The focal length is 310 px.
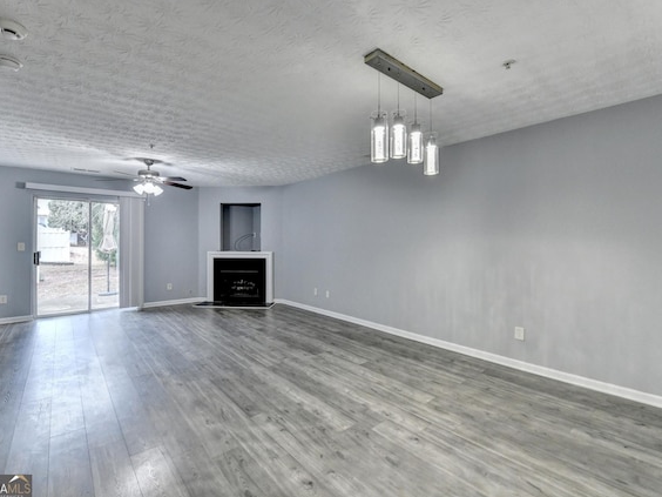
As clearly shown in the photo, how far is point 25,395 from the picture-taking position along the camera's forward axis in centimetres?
272

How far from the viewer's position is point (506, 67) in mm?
2172

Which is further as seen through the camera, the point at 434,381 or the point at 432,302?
the point at 432,302

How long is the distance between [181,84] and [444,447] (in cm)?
327

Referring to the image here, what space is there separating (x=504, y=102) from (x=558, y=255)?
161cm

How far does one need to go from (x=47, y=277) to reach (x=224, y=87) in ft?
18.1

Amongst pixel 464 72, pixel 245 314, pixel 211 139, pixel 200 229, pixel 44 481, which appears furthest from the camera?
pixel 200 229

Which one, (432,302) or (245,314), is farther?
(245,314)

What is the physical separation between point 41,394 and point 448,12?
4271mm

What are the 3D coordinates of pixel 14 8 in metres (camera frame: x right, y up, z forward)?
(-1.64, 1.24, 1.59)

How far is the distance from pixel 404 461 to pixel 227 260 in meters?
5.76

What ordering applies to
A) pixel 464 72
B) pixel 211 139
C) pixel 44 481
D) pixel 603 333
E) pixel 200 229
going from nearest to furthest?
pixel 44 481, pixel 464 72, pixel 603 333, pixel 211 139, pixel 200 229

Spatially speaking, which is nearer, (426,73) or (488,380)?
(426,73)

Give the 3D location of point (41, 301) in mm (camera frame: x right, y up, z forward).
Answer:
(-5138, -940, 5467)

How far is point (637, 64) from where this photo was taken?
2.12m

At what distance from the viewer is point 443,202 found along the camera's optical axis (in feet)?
13.0

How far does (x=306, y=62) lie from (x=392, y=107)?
105cm

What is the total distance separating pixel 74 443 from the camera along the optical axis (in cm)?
208

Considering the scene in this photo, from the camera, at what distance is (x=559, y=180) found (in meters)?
3.07

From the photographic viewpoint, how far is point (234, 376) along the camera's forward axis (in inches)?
123

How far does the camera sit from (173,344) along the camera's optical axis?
408 centimetres

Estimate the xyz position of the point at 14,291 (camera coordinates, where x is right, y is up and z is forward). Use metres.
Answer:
(-5.27, -0.73, 5.14)

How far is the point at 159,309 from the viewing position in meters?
6.14
